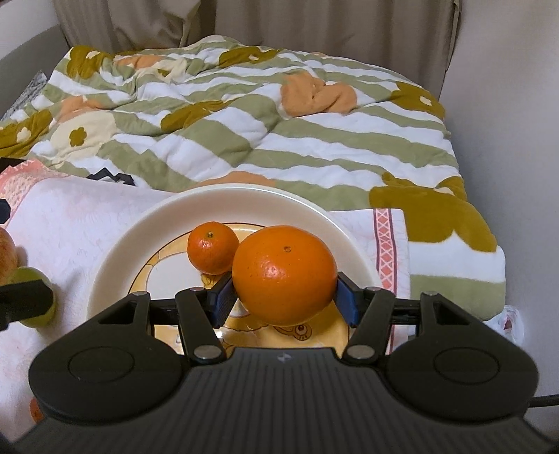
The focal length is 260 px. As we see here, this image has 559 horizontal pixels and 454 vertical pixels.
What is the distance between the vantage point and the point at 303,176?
45.5 cm

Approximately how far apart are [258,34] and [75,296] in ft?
4.23

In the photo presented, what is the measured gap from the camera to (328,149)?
566 millimetres

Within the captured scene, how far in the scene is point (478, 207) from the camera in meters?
0.63

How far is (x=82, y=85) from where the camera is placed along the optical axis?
2.332 feet

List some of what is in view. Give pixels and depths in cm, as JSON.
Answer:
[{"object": "plate", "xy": [115, 251], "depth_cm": 16.3}]

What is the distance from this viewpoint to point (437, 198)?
0.35 m

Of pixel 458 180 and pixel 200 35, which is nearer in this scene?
pixel 458 180

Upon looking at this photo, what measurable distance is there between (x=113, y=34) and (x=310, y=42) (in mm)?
1076

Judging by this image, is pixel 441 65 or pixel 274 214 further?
pixel 441 65

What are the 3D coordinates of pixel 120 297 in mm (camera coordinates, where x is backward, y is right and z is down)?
(-161, -121, 59)

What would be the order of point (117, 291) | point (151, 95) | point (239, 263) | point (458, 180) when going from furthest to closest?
point (151, 95), point (458, 180), point (117, 291), point (239, 263)

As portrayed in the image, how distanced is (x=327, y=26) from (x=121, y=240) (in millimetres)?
1187

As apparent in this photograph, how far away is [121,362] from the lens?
0.151 feet

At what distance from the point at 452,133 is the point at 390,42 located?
52.0 cm

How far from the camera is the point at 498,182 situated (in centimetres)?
53.1

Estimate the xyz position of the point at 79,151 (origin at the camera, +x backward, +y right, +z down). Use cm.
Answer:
(-57.1, -59.0, -19.3)

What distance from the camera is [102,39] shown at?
3.139 ft
